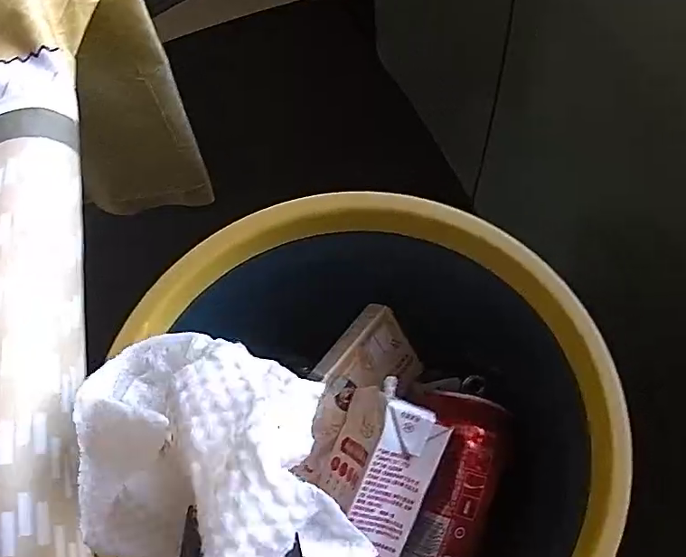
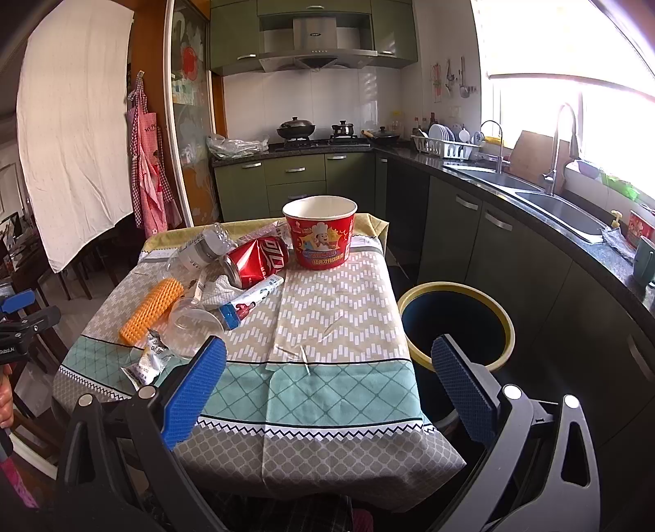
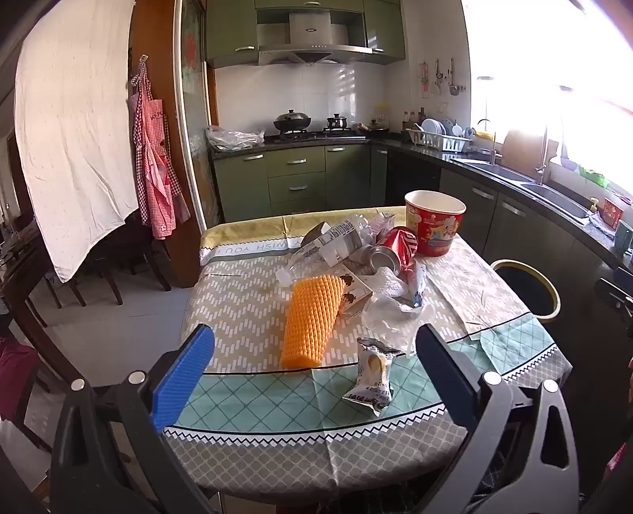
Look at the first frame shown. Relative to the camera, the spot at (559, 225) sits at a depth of 68.1 cm.
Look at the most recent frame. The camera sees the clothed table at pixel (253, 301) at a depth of 39.6 cm.
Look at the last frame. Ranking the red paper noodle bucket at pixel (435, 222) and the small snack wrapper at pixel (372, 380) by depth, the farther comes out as the red paper noodle bucket.
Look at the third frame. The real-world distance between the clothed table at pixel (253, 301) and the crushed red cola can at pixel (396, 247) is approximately 25.7 cm.
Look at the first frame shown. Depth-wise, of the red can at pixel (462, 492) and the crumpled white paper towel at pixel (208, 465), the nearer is the crumpled white paper towel.
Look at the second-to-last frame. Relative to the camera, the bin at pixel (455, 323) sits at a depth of 49.0 cm.
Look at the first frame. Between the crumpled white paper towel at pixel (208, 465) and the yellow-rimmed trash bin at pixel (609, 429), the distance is 17.8 cm.
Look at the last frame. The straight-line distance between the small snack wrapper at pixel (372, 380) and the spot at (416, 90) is 235.3 cm.
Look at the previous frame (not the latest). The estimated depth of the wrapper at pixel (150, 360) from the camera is 25.2 cm.
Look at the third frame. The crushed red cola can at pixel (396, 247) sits 40.0 cm from the camera.
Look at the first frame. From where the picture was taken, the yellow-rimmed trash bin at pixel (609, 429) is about 21.0 cm away.
